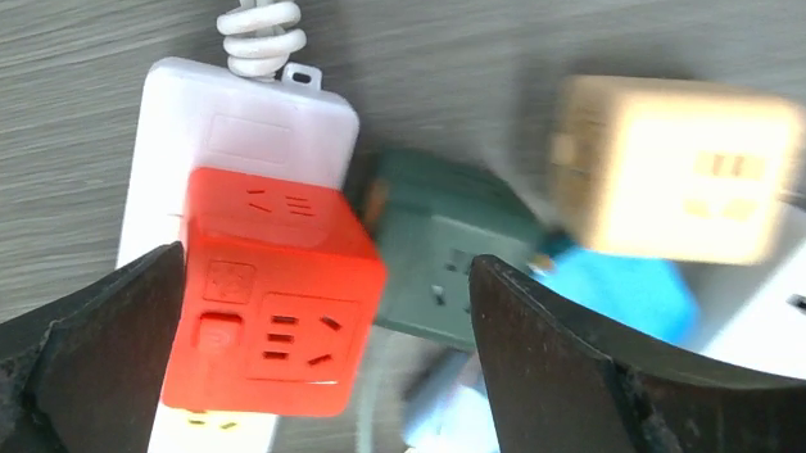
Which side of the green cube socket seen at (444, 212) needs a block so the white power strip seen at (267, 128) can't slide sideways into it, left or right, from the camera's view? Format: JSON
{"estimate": "left"}
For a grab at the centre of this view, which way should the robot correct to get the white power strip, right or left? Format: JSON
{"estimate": "left"}
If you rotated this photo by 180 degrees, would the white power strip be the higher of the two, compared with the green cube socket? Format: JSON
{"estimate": "no"}
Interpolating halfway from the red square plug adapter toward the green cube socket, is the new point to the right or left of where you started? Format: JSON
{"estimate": "right"}
